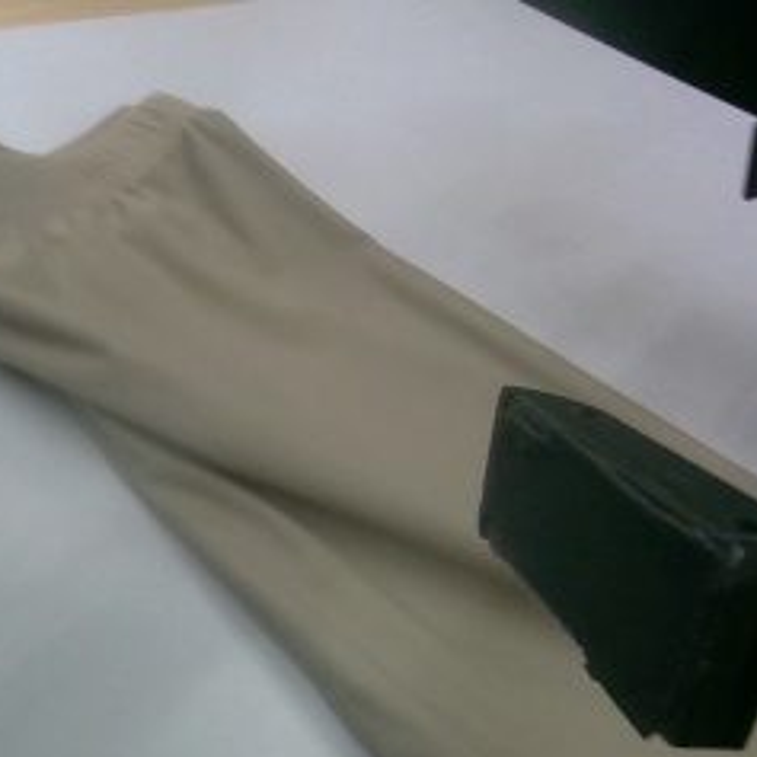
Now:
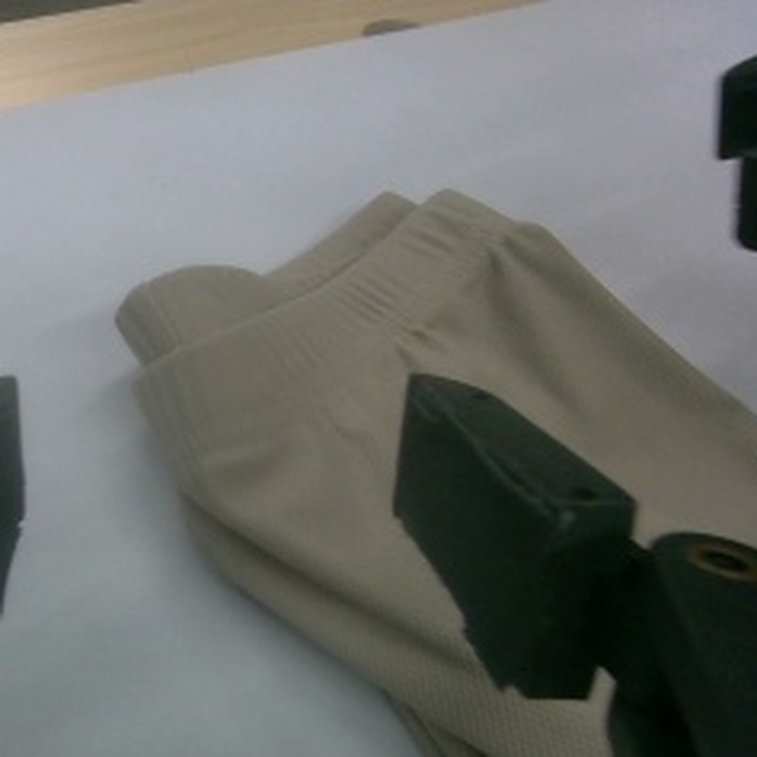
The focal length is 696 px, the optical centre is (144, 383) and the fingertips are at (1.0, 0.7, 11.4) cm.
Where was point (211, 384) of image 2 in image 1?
out of view
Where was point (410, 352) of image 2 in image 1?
[122, 202]
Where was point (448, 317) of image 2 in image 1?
[153, 178]
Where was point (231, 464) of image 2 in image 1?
out of view
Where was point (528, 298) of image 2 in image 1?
[212, 162]
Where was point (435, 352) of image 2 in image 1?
[143, 202]
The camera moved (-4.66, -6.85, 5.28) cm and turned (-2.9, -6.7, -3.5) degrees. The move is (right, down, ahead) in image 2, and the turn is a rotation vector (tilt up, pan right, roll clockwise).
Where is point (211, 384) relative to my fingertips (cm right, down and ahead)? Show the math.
Match in image 1: out of view, so can't triangulate
Estimated depth ≈ 14.4 cm
Right of the camera = (x - centre x) × depth / focal length = (211 - 144) × 14.4 / 696 = 1.4 cm
Down from the camera = (y - centre y) × depth / focal length = (384 - 383) × 14.4 / 696 = 0.0 cm
Offset = (right, down, depth) - fingertips = (1.4, 0.0, 14.4) - (1.0, 0.7, 11.4) = (0.4, -0.7, 3.0) cm
Between the fingers? no
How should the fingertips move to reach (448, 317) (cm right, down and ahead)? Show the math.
Match in image 1: (153, 178)
Lens distortion: small
With the camera's turn undone = (153, 178) rotated by (2.9, 6.7, 3.5) degrees = (250, 140)
Disparity in x = 250 - 448 = -198 px
Pixels from centre = 250 - 144 = 106 px
Depth = (focal length × move right - pixels from centre × move ahead) / disparity = (696 × (-4.66) - 106 × 5.28) / (-198) = (-3243.36 - 559.68) / (-198) = -3803.04 / (-198) = 19.2 cm
Right of the camera = (x - centre x) × depth / focal length = (448 - 144) × 19.2 / 696 = 8.4 cm
Down from the camera = (y - centre y) × depth / focal length = (317 - 383) × 19.2 / 696 = -1.8 cm
Offset = (right, down, depth) - fingertips = (8.4, -1.8, 19.2) - (1.0, 0.7, 11.4) = (7.4, -2.5, 7.8) cm
Between the fingers? no
